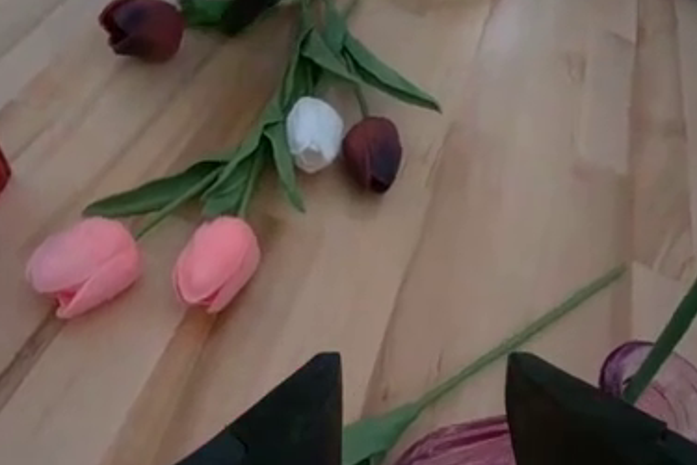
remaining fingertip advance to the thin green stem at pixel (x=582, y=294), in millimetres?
Around 242 millimetres
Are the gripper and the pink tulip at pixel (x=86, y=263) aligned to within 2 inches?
No
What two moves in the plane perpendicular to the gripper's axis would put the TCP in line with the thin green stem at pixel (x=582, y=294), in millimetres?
Right: 115 millimetres, then down: 77 millimetres
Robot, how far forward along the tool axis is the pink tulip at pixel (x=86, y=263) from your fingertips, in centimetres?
Around 15.3 centimetres
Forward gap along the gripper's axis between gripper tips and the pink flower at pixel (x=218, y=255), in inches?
Around 6.7 inches
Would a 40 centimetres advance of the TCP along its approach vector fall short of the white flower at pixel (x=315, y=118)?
No
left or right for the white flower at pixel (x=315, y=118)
Left
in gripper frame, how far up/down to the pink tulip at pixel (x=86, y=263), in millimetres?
Down: 28 millimetres
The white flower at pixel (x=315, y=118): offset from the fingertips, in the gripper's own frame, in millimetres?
Left: 44 millimetres, then up: 25 millimetres, then forward: 255 millimetres
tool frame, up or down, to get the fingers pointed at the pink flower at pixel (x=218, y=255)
Down
